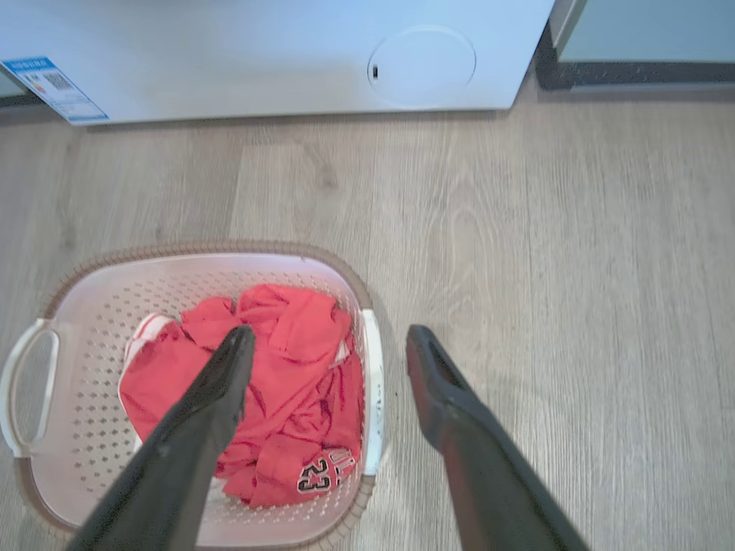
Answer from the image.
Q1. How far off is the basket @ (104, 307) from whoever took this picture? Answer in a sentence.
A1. The picture puts the basket @ (104, 307) at a depth of 0.322 metres.

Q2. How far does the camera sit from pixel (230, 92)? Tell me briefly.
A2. The z-distance from the camera to pixel (230, 92) is 0.430 metres.

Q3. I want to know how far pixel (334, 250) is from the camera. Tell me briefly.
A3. The camera sees pixel (334, 250) at a depth of 0.452 metres.

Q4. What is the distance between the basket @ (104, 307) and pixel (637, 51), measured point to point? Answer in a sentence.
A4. The 3D distance between the basket @ (104, 307) and pixel (637, 51) comes to 0.578 metres.

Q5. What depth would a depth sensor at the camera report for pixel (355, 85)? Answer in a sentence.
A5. Seen from the camera, pixel (355, 85) lies at a depth of 0.420 metres.

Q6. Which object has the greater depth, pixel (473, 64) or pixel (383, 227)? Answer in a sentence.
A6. As for pixel (473, 64) and pixel (383, 227), the farther away is pixel (383, 227).

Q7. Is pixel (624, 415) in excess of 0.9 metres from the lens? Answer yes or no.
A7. No

